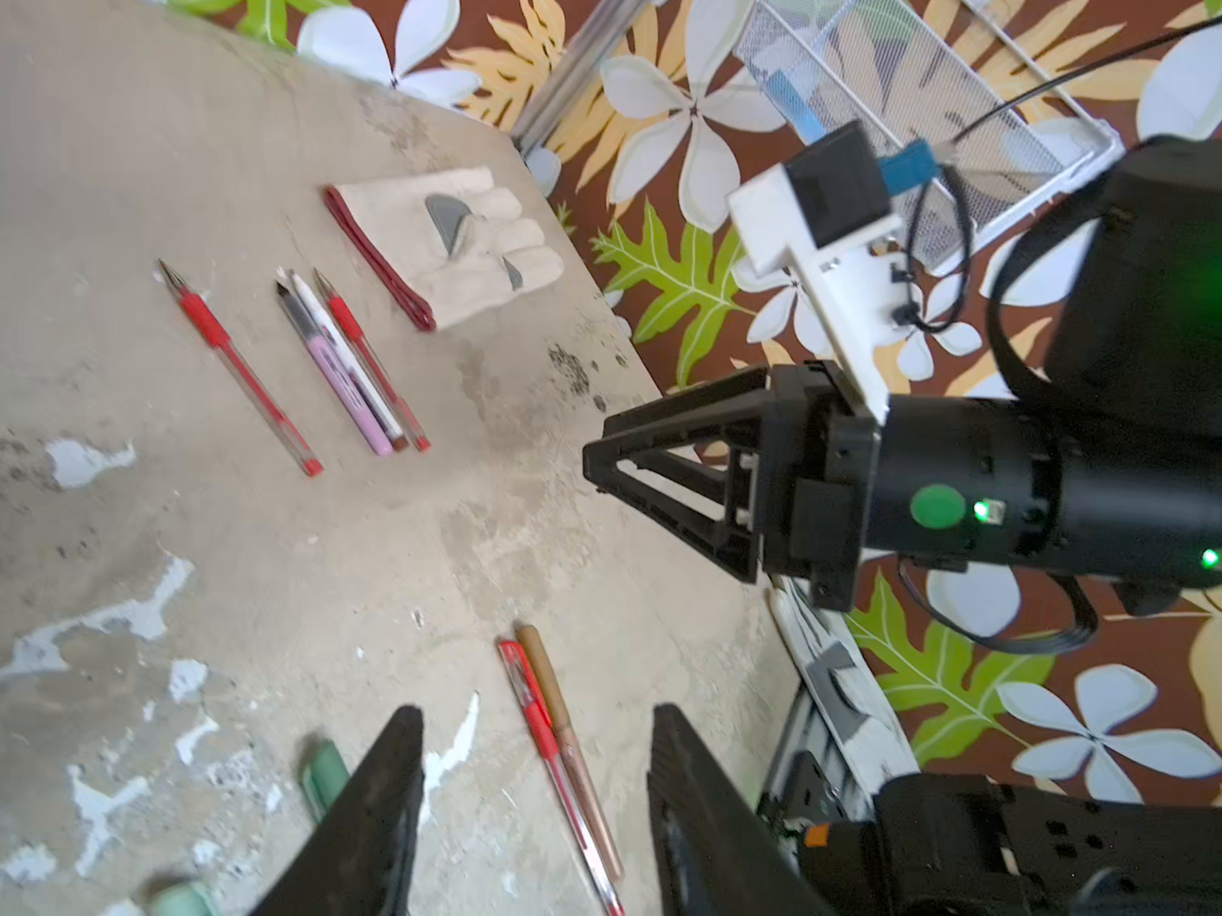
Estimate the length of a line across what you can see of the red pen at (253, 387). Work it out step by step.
True size ≈ 13.9 cm
Edges: (161, 261), (316, 474)
Size in pixels = √((316 - 161)² + (474 - 261)²) = 263 px
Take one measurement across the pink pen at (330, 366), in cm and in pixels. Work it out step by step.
True size ≈ 12.2 cm
Edges: (277, 284), (388, 454)
Size in pixels = √((388 - 277)² + (454 - 284)²) = 203 px
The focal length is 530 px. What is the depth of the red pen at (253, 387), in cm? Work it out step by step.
Depth = focal length · true size / size in pixels = 530 · 13.9 / 263 = 28.0 cm
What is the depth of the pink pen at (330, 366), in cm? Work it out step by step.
Depth = focal length · true size / size in pixels = 530 · 12.2 / 203 = 31.9 cm
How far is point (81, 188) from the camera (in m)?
0.284
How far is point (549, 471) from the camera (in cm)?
43.4
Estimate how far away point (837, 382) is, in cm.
19.7
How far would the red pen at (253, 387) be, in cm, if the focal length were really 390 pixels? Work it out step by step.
Depth = focal length · true size / size in pixels = 390 · 13.9 / 263 = 20.6 cm
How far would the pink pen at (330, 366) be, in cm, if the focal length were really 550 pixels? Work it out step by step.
Depth = focal length · true size / size in pixels = 550 · 12.2 / 203 = 33.1 cm
